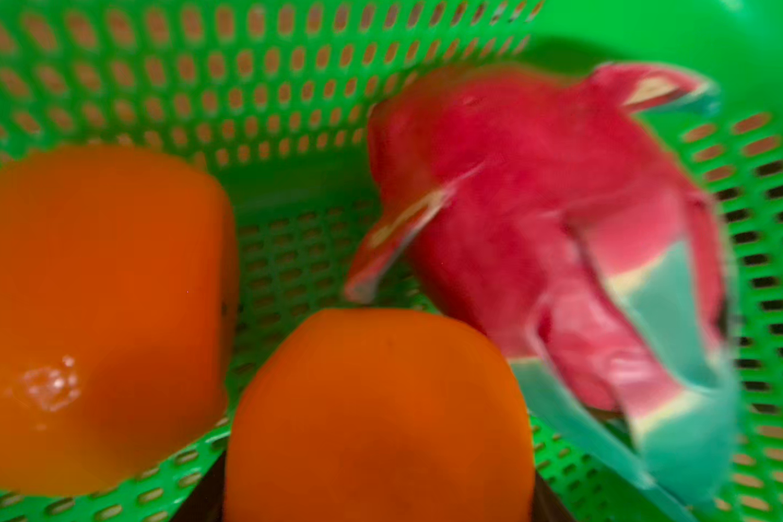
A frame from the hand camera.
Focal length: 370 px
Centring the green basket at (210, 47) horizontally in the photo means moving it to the right.
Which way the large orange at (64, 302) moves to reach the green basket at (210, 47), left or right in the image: right.
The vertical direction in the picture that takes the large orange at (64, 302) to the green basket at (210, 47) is up.
